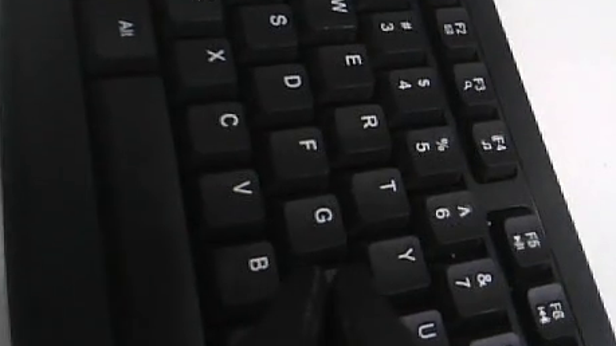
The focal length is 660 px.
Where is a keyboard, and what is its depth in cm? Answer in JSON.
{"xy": [259, 81], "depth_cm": 17.6}
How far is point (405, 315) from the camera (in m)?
0.163
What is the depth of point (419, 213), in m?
0.176
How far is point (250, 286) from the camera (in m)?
0.156
